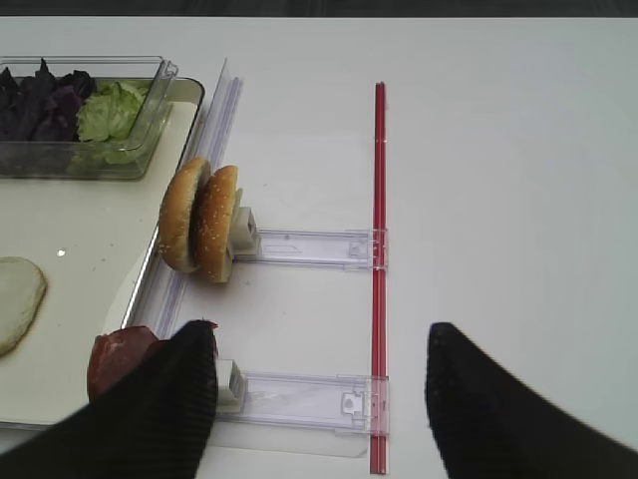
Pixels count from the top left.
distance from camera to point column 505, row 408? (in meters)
0.08 m.
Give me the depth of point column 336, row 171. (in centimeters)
47 cm.
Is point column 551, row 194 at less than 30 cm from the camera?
Nope.
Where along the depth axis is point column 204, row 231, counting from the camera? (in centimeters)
35 cm.
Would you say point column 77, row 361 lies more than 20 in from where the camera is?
Nope.
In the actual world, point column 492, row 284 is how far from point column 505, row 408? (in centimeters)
33 cm.
